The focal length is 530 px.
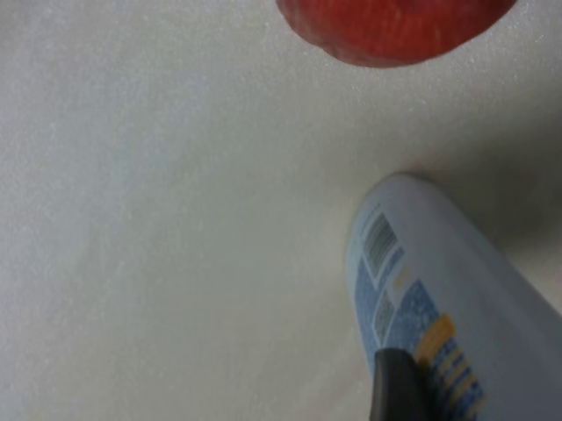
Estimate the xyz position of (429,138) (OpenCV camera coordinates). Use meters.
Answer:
(0.053, -0.028, 0.198)

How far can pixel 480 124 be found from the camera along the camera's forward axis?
0.195 m

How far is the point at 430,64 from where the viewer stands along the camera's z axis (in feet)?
0.619

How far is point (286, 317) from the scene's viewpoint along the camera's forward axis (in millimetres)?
226

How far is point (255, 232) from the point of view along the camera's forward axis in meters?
0.214

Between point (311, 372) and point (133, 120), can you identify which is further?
point (311, 372)

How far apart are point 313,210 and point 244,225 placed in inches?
1.13

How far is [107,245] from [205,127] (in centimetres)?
6.5

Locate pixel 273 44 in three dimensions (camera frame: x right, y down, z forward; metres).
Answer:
(-0.004, -0.060, 0.189)

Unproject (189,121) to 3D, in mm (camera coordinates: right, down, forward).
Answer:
(-36, -35, 200)

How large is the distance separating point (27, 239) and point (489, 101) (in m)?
0.187

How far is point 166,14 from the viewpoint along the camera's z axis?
7.37 inches

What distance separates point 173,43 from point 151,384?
148 millimetres

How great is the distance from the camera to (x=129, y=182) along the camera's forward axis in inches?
8.23

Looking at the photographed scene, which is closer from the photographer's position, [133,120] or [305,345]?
[133,120]

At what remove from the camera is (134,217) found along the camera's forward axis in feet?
0.701

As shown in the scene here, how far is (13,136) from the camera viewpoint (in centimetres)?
20.5

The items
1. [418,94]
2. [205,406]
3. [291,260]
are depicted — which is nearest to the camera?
[418,94]

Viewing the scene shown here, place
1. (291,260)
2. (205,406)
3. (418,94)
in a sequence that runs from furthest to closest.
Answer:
(205,406)
(291,260)
(418,94)

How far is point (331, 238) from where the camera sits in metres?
0.213

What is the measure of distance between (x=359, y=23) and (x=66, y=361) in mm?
196

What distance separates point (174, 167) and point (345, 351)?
0.107 metres

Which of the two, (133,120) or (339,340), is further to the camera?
(339,340)
